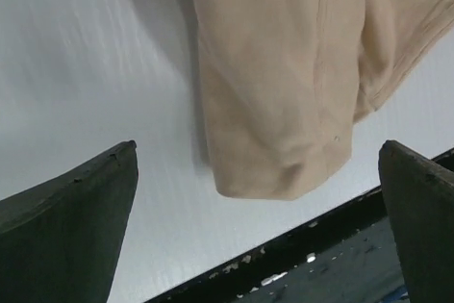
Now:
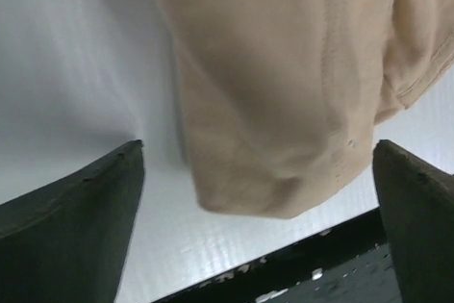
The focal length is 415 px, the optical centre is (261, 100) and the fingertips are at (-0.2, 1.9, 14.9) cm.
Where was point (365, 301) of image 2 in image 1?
[351, 281]
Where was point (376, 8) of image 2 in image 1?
[352, 29]
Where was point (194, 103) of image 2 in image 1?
[215, 107]
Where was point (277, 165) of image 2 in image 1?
[282, 155]
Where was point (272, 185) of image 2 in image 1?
[279, 172]
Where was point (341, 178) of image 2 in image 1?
[331, 166]
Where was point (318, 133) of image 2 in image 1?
[313, 129]
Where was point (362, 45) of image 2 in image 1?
[343, 58]
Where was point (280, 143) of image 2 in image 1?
[284, 137]
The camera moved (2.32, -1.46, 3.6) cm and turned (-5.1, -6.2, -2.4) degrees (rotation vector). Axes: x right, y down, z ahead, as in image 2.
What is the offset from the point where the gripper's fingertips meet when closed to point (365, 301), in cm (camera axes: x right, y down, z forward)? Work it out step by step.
Same point in image 1: (351, 281)
Lens distortion: small
Without the rotation = (351, 281) rotated by (5.1, 6.2, 2.4) degrees = (388, 247)
Shift in y = 247 - 301 = -54 px
Pixels from centre = 247 - 100 = 147 px
Depth = (focal length * move down - pixels from centre * move ahead) / shift = (415 * (-1.46) - 147 * 3.6) / (-54) = (-605.9 - 529.2) / (-54) = -1135.1 / (-54) = 21.0 cm
Right of the camera = (x - centre x) * depth / focal length = (365 - 261) * 21.0 / 415 = 5.3 cm
Down from the camera = (y - centre y) * depth / focal length = (301 - 100) * 21.0 / 415 = 10.2 cm
Offset = (right, down, depth) - fingertips = (5.3, 10.2, 21.0) - (-0.2, 1.9, 14.9) = (5.5, 8.3, 6.1) cm
Would the fingertips close on that exact spot? no
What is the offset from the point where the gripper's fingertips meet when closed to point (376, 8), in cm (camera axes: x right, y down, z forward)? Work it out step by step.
Same point in image 1: (352, 29)
Lens distortion: small
Without the rotation = (352, 29) rotated by (5.1, 6.2, 2.4) degrees = (407, -8)
Shift in x = 407 - 376 = 31 px
Pixels from centre = 407 - 261 = 146 px
Depth = (focal length * move right - pixels from centre * move ahead) / shift = (415 * 2.32 - 146 * 3.6) / 31 = (962.8 - 525.6) / 31 = 437.2 / 31 = 14.1 cm
Right of the camera = (x - centre x) * depth / focal length = (376 - 261) * 14.1 / 415 = 3.9 cm
Down from the camera = (y - centre y) * depth / focal length = (8 - 100) * 14.1 / 415 = -3.1 cm
Offset = (right, down, depth) - fingertips = (3.9, -3.1, 14.1) - (-0.2, 1.9, 14.9) = (4.1, -5.0, -0.8) cm
Would the fingertips close on that exact spot? no
